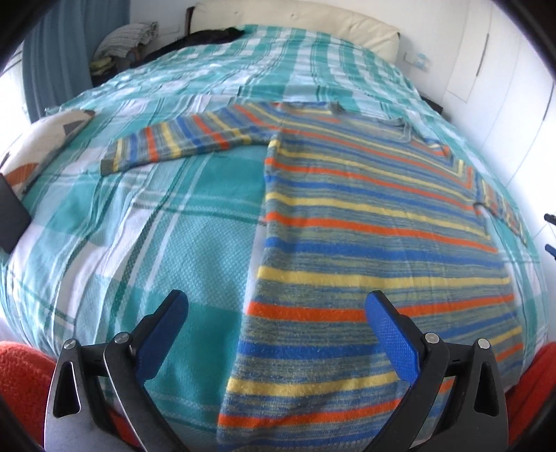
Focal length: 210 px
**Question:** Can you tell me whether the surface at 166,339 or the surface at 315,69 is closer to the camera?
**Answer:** Of the surface at 166,339 and the surface at 315,69, the one in front from the camera's view is the surface at 166,339.

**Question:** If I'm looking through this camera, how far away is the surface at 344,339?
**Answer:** Measured from the camera, the surface at 344,339 is 12.6 centimetres away.

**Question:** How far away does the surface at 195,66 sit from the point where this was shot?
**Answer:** The camera is separated from the surface at 195,66 by 62.8 centimetres.

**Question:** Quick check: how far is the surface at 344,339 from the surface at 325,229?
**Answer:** The real-world distance between the surface at 344,339 and the surface at 325,229 is approximately 9.1 centimetres.

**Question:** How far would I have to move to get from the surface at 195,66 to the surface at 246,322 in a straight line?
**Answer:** The vector from the surface at 195,66 to the surface at 246,322 has a length of 92.0 centimetres.

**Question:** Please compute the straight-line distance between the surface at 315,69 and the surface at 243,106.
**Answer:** The segment joining the surface at 315,69 and the surface at 243,106 has a length of 70.7 centimetres.

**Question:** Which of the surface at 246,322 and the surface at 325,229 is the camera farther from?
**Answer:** Out of the surface at 246,322 and the surface at 325,229, the one further from the camera is the surface at 325,229.

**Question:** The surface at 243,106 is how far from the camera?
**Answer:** The range from the camera to the surface at 243,106 is 31.5 centimetres.

